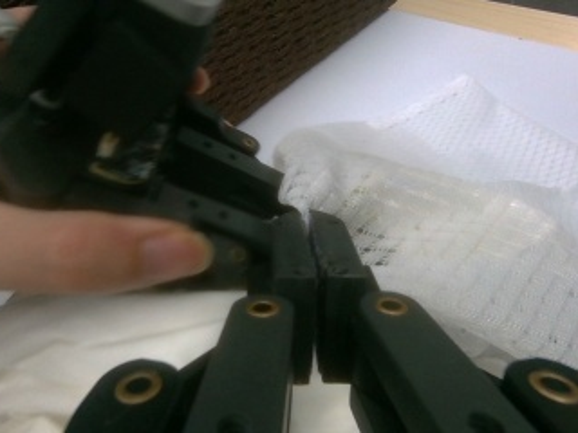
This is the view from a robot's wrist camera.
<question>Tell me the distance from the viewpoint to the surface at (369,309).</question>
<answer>3.4 in</answer>
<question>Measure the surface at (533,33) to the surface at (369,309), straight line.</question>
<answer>16.8 in</answer>
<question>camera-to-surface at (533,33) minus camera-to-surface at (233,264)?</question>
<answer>10.5 in</answer>
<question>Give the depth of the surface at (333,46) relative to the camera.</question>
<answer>15.9 in</answer>
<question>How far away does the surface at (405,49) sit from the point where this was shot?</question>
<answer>15.5 in</answer>
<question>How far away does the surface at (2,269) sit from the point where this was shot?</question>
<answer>2.5 in</answer>
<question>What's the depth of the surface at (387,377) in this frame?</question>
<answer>2.9 in</answer>
